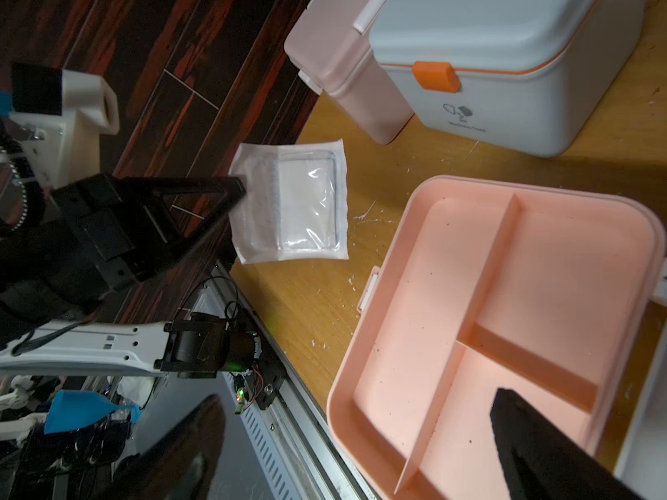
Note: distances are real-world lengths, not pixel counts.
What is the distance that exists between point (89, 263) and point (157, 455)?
6.09 inches

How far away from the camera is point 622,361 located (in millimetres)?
127

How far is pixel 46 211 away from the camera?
7.75 inches

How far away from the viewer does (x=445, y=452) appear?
0.616 ft

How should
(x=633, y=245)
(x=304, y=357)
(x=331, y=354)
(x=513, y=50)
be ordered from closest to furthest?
(x=633, y=245), (x=513, y=50), (x=331, y=354), (x=304, y=357)

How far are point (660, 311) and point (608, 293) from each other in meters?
0.023

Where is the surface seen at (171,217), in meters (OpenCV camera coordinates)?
(-0.112, -0.021, 0.204)

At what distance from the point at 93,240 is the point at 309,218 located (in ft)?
0.455

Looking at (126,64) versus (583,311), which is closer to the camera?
(583,311)

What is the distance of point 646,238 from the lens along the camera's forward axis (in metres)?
0.135

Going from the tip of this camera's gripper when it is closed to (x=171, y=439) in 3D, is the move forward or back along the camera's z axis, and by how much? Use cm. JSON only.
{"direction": "back", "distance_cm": 1.8}

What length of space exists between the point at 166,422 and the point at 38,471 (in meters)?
0.304

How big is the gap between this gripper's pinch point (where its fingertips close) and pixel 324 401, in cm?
34.1

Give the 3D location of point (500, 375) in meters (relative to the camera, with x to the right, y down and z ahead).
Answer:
(0.110, 0.077, 0.176)

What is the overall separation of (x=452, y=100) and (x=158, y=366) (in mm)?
491

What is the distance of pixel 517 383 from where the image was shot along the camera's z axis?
0.551ft

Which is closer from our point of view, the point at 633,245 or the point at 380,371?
the point at 633,245

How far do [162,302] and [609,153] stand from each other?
0.872 metres

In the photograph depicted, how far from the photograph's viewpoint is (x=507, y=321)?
0.183 m

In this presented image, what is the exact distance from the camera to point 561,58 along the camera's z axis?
0.194m

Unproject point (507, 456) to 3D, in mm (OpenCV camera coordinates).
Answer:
(55, 60, 84)

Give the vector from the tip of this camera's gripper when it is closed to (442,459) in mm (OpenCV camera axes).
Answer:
(67, 85, 93)

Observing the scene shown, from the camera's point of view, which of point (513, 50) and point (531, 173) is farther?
point (531, 173)

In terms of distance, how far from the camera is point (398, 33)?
28.2 cm

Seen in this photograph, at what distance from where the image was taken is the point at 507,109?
0.256m

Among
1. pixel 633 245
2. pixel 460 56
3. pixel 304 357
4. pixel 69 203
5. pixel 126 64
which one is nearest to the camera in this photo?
pixel 633 245

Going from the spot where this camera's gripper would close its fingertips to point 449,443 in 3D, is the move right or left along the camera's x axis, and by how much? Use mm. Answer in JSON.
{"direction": "right", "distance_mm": 72}
